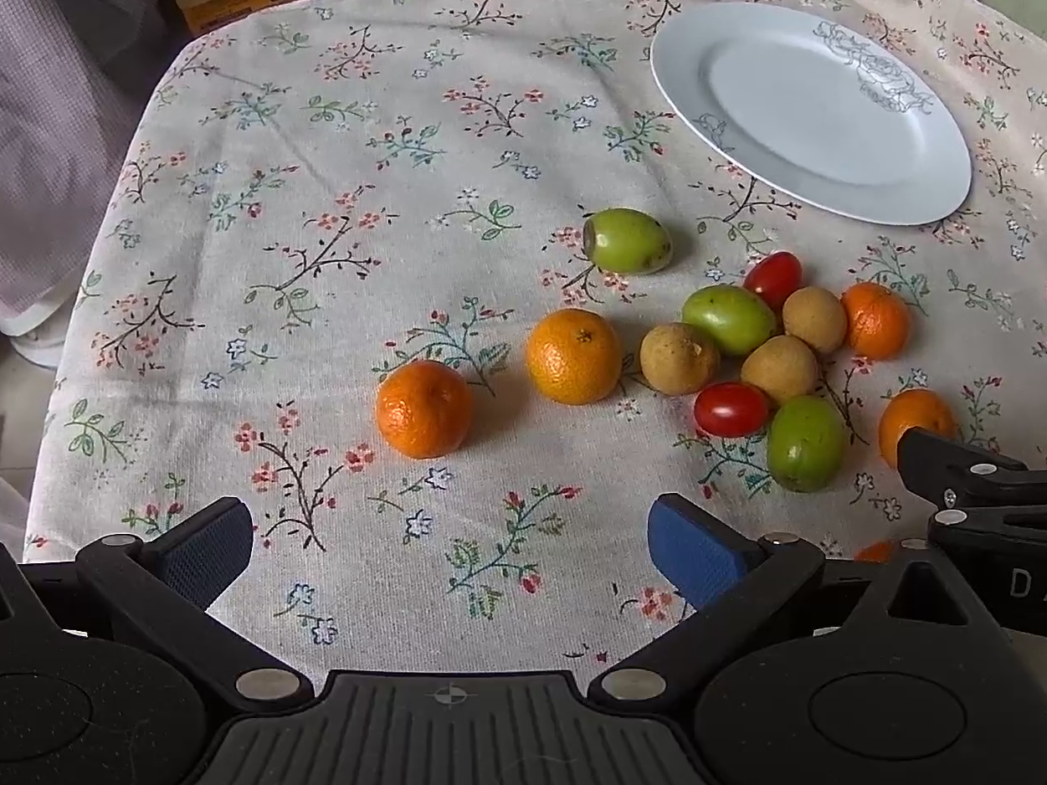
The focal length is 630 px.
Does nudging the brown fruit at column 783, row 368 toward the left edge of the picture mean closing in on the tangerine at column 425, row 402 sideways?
Yes
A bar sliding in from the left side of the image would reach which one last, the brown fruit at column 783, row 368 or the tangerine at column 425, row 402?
The brown fruit
